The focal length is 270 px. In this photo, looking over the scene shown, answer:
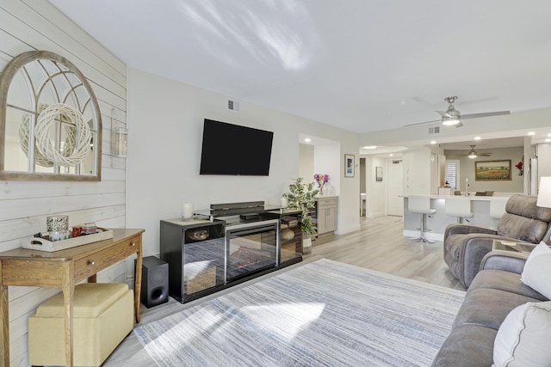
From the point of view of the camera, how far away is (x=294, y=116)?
5.07 m

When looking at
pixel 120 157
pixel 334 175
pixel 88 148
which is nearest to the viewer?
pixel 88 148

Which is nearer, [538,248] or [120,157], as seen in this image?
[538,248]

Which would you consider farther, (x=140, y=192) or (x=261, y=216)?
(x=261, y=216)

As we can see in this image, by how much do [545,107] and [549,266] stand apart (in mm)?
4316

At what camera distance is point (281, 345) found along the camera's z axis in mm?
2047

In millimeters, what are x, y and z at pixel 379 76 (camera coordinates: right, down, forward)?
(1228, -1264, 3205)

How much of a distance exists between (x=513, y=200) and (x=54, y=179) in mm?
4990

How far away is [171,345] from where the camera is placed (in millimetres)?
2037

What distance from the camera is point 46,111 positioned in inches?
72.6

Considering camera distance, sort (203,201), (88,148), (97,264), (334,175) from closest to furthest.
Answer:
1. (97,264)
2. (88,148)
3. (203,201)
4. (334,175)

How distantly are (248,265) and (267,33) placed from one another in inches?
104

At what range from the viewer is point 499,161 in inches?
373

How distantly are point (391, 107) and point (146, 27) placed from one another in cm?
374

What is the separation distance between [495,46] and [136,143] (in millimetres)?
3694

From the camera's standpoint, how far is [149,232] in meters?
3.09

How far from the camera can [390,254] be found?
15.2 ft

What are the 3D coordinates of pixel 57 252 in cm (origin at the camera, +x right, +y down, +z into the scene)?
(-133, 42, 165)

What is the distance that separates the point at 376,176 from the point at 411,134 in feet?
12.5

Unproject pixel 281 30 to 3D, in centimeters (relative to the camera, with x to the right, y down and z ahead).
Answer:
(5, -128, 226)

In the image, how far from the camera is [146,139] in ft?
10.1

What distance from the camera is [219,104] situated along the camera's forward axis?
3.83 metres
